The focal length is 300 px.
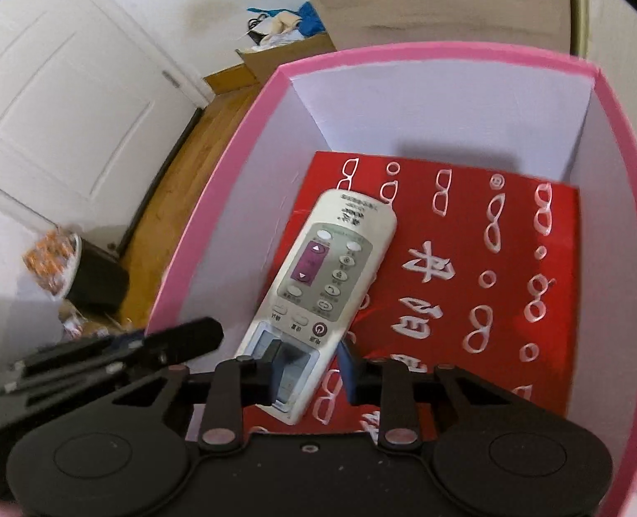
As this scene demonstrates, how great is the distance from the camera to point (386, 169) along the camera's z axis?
210mm

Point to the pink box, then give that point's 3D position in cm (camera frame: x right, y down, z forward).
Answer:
(215, 206), at (-5.5, -2.8, 15.8)

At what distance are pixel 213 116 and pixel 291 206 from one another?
1.21 m

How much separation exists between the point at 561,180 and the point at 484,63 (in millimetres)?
113

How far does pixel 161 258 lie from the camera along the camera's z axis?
0.91 metres

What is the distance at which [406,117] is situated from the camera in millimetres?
190

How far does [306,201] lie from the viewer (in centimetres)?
21.7

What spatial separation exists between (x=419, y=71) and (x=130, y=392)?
205 mm

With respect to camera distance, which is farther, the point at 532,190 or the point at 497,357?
the point at 532,190

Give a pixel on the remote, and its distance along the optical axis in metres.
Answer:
(322, 297), 0.174 metres

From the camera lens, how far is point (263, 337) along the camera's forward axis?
0.575 ft

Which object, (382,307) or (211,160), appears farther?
(211,160)

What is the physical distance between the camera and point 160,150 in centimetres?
112.3

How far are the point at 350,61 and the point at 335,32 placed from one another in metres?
0.45

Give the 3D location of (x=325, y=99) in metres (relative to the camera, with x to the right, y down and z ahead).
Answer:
(0.006, -0.114, 0.200)

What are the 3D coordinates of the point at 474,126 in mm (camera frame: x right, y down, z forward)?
(103, -89, 172)

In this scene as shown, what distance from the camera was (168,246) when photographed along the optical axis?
3.022 feet

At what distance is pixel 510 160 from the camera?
0.18m

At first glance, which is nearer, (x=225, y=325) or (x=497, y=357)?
(x=497, y=357)
